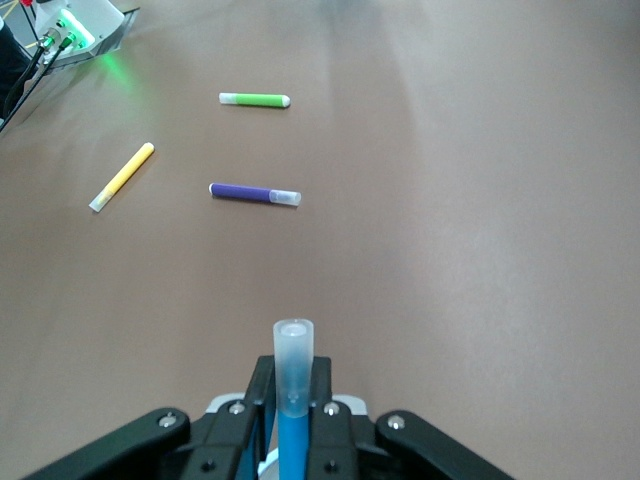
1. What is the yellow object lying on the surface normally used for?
It looks like a marker, which is normally used for drawing, writing or colouring.
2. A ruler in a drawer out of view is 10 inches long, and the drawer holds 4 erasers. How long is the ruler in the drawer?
The ruler in the drawer is 10 inches long.
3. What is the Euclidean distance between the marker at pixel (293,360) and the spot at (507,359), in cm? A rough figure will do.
22 centimeters
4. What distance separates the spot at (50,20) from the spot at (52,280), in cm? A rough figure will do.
74 centimeters
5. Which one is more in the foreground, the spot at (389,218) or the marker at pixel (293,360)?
the marker at pixel (293,360)
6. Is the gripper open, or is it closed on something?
Closed on something
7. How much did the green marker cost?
The photo can't tell us what the green marker cost.
